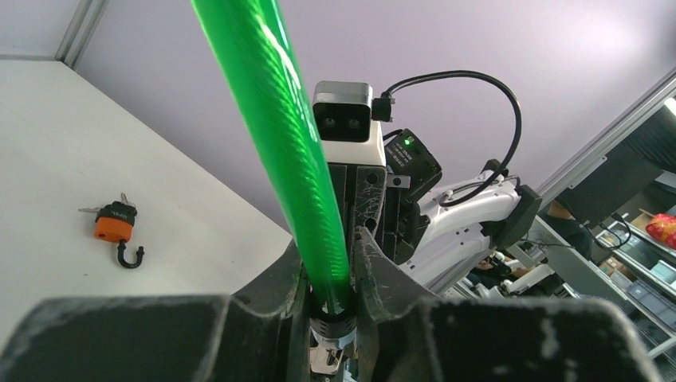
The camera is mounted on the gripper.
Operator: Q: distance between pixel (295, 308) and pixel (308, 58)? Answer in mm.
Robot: 749 millimetres
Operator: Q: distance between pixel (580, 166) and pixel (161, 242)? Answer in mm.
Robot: 877 millimetres
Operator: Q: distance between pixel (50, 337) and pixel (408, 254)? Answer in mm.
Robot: 369 millimetres
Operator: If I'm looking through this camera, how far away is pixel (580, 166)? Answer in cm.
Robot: 77.8 centimetres
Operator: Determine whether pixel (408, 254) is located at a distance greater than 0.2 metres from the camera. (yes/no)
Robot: yes
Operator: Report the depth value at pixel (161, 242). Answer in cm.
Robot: 53.2 centimetres
